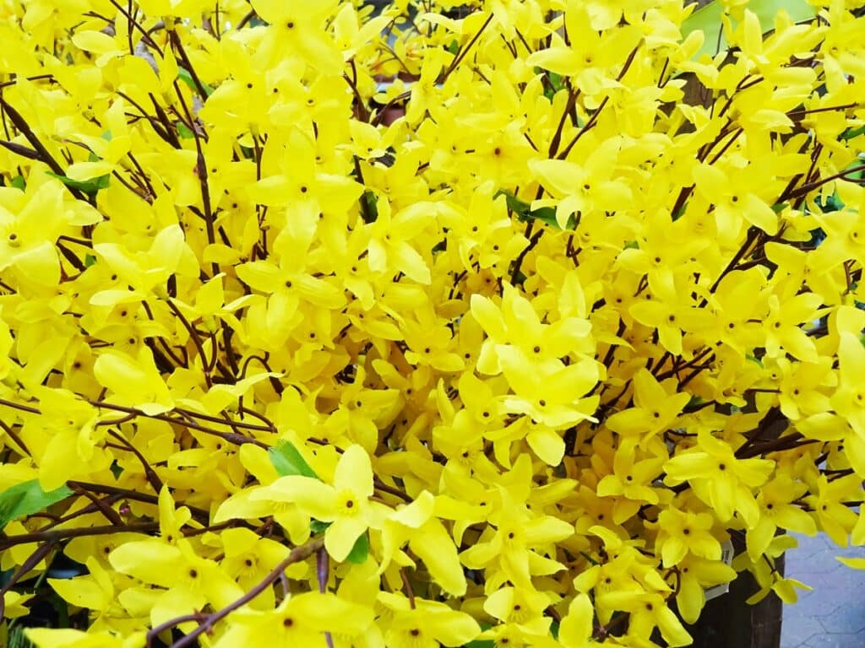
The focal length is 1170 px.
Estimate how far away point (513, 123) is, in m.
0.555
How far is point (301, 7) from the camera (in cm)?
50.1
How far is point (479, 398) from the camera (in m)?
0.528
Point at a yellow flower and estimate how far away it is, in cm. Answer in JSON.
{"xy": [334, 500], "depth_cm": 45.5}
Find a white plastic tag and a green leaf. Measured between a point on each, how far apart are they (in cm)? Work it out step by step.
White plastic tag: pixel (726, 562), depth ≈ 66.5 cm
Green leaf: pixel (531, 213), depth ≈ 58.1 cm
Offset across the image ≈ 22.5 cm
Depth offset = 66.5 - 58.1 = 8.4 cm
Total distance = √(offset across the image² + depth offset²) = √(22.5² + 8.4²) = 24.0 cm
